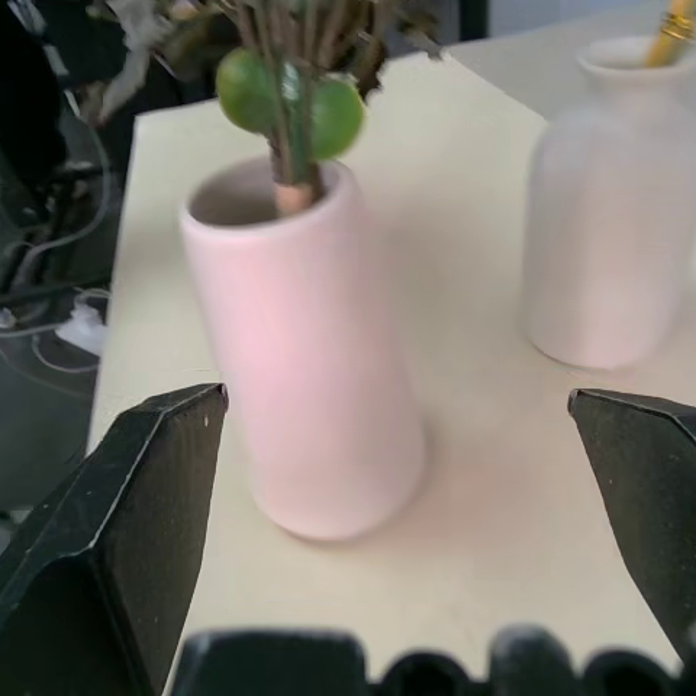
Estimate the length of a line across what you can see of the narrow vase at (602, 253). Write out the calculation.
Actual size ≈ 13.3 cm
Edge pixels: (575, 364), (649, 68)
Apparent size = √((649 - 575)² + (364 - 68)²) = 305 px
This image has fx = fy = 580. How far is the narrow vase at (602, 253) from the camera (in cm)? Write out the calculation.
Depth = focal length · actual size / apparent size = 580 · 13.3 / 305 = 25.3 cm
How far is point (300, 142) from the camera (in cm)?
17.6
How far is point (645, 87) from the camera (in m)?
0.21
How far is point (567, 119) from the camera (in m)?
0.24
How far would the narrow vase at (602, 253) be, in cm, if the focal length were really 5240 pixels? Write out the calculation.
Depth = focal length · actual size / apparent size = 5240 · 13.3 / 305 = 228.5 cm
